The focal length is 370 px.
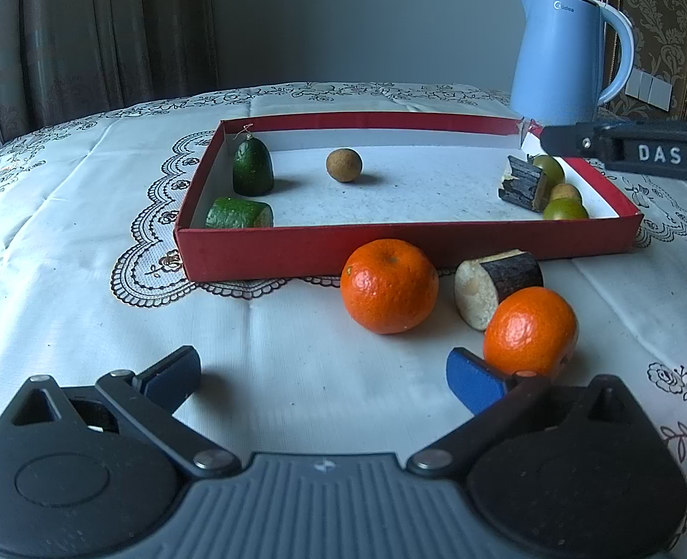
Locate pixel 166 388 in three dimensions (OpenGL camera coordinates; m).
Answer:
(-0.057, -0.036, -0.108)

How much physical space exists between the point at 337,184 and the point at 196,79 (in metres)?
1.14

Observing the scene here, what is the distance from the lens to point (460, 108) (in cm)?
49.9

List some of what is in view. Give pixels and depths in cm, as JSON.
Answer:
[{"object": "small brown fruit", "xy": [343, 165], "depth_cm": 26.6}, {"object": "blue kettle", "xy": [566, 55], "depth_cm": 41.6}, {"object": "shallow red tray", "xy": [301, 254], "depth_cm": 18.4}]

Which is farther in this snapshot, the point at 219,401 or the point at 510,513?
the point at 219,401

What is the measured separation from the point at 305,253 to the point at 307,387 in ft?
0.22

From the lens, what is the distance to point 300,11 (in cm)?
98.0

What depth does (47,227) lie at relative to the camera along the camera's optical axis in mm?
230

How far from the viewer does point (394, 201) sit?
26.2 centimetres

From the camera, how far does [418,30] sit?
39.14 inches

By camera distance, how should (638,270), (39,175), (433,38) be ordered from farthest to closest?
(433,38)
(39,175)
(638,270)

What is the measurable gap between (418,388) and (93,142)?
0.47 meters

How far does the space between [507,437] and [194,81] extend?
1357 millimetres

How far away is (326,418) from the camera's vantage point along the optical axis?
13.8 cm

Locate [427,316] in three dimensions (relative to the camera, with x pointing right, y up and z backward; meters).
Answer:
(0.042, -0.019, -0.181)

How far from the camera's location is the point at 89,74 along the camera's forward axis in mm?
608

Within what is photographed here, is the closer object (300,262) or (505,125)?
(300,262)

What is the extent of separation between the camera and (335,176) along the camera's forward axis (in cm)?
27.2
